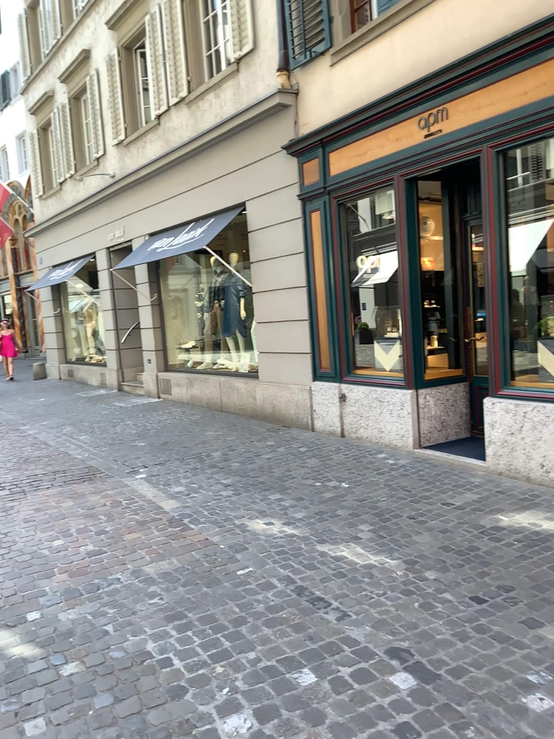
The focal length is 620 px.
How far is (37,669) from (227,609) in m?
0.93

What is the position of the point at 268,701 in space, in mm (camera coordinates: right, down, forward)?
(-39, 1332, 2457)

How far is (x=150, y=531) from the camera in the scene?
14.6 feet

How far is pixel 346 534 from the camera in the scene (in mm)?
4191

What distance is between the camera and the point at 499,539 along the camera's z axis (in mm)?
3943

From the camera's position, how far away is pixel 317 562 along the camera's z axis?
375 centimetres

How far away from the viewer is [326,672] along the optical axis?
2621mm

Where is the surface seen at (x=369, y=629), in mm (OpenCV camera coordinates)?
(437, 1254, 2951)

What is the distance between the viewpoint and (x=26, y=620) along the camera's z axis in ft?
10.6

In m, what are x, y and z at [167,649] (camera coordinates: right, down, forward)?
(-0.51, 1.30, 2.85)

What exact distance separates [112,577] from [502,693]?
2.24 metres

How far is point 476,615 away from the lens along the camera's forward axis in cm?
306

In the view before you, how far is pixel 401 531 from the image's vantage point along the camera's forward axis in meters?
4.19

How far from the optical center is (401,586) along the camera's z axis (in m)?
3.39
